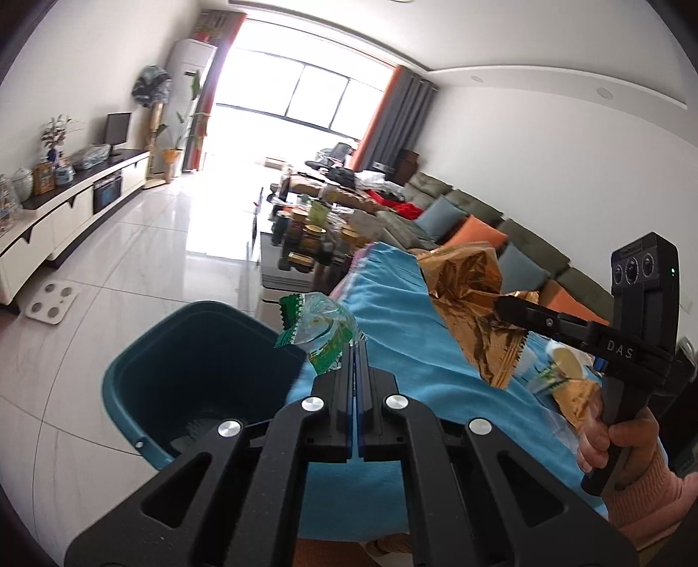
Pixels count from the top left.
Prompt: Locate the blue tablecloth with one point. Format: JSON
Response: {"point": [406, 332]}

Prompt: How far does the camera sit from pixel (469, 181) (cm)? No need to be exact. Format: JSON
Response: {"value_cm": 250}

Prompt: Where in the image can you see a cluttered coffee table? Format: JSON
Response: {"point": [306, 244]}

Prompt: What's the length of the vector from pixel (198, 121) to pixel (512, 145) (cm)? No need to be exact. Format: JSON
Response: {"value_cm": 351}

